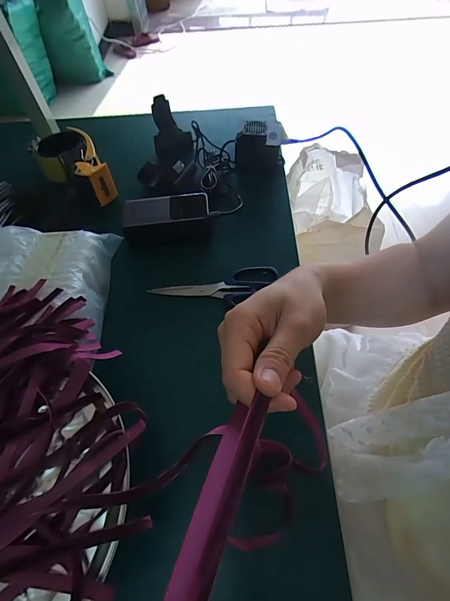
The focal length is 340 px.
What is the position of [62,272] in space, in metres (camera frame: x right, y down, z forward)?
(-0.198, -0.034, 0.412)

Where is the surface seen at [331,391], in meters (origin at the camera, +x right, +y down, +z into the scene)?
(0.148, 0.126, 0.467)

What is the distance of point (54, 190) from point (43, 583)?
58.4 cm

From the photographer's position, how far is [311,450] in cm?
34.4

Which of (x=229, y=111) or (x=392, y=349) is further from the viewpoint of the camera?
(x=229, y=111)

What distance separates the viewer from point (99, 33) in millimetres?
2096

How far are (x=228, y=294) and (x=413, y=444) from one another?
26.7cm

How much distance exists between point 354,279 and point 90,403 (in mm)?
277

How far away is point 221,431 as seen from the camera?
37.0 cm

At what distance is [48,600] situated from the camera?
0.245 m

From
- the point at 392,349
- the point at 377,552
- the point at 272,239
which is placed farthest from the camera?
the point at 272,239

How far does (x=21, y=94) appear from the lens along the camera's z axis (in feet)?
1.944

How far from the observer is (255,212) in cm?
52.7

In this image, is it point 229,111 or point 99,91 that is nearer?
point 229,111

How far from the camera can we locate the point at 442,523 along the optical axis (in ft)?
0.922

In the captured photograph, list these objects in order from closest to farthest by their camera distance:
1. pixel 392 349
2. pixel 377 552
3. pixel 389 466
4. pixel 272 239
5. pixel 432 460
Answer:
pixel 432 460
pixel 389 466
pixel 377 552
pixel 392 349
pixel 272 239

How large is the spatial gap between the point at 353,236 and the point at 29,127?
2.479 feet

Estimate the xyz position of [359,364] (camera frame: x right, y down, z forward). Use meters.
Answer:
(0.186, 0.088, 0.466)

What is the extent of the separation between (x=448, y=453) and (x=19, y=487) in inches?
13.21

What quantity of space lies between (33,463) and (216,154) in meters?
0.521

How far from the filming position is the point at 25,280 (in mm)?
408

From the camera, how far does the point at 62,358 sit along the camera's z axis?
342mm

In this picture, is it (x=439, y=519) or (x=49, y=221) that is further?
(x=49, y=221)
